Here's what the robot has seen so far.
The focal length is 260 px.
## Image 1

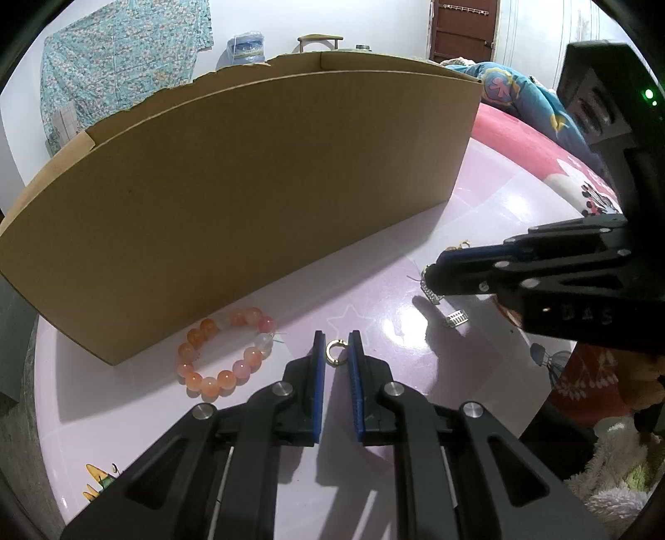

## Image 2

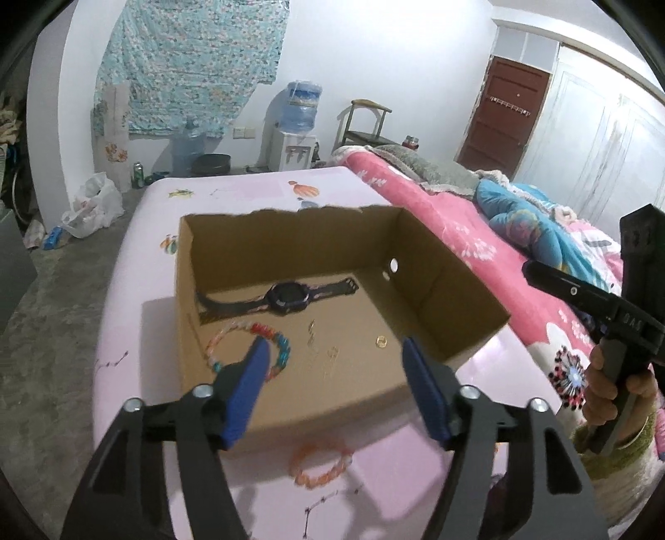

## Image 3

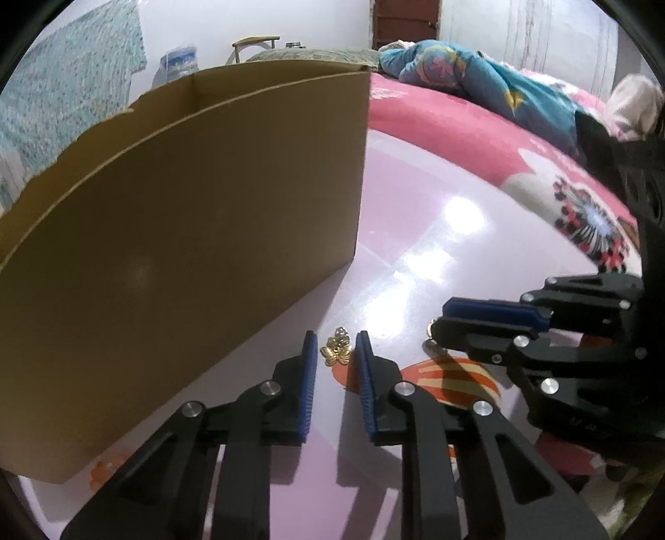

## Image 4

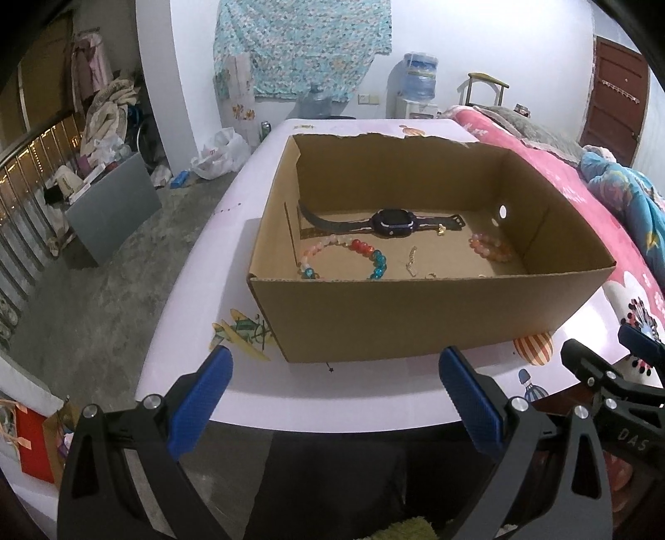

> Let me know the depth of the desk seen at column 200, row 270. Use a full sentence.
The distance between the camera and the desk seen at column 200, row 270 comes out to 28.6 centimeters.
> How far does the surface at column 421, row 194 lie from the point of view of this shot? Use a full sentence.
Measured from the camera, the surface at column 421, row 194 is 31.9 centimeters away.
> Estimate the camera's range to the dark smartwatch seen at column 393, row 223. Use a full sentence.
The dark smartwatch seen at column 393, row 223 has a depth from the camera of 29.7 centimeters.
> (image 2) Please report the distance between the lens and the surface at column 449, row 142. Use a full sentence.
Relative to the camera, the surface at column 449, row 142 sits at a depth of 258.6 centimeters.
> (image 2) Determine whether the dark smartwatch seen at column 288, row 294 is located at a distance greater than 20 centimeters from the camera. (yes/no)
yes
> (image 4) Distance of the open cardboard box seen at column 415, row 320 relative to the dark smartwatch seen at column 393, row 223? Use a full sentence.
The estimated distance from the open cardboard box seen at column 415, row 320 to the dark smartwatch seen at column 393, row 223 is 17.1 centimeters.
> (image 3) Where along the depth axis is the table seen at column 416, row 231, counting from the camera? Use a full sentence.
The camera is separated from the table seen at column 416, row 231 by 16.9 centimeters.
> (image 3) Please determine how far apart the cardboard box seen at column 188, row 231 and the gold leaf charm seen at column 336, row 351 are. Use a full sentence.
The gold leaf charm seen at column 336, row 351 lies at a distance from the cardboard box seen at column 188, row 231 of about 9.0 centimeters.
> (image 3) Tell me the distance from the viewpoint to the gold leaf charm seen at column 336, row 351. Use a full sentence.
The gold leaf charm seen at column 336, row 351 sits 12.5 centimeters from the camera.
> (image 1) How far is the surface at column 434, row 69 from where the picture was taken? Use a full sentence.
The camera sees the surface at column 434, row 69 at a depth of 15.0 centimeters.
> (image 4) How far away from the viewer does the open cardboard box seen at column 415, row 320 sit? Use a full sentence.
The z-distance from the camera to the open cardboard box seen at column 415, row 320 is 15.5 centimeters.
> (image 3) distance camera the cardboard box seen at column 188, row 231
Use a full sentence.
From the lens, the cardboard box seen at column 188, row 231 is about 6.3 centimeters away.
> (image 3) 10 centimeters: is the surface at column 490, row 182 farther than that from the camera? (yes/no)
yes
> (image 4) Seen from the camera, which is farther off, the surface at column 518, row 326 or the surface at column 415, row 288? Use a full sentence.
Of the surface at column 518, row 326 and the surface at column 415, row 288, the one with the larger depth is the surface at column 518, row 326.
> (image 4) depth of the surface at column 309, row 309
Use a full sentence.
Looking through the camera, the surface at column 309, row 309 is about 14.3 centimeters away.
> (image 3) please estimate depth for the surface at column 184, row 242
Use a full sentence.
The surface at column 184, row 242 appears at a camera distance of 6.4 centimeters.
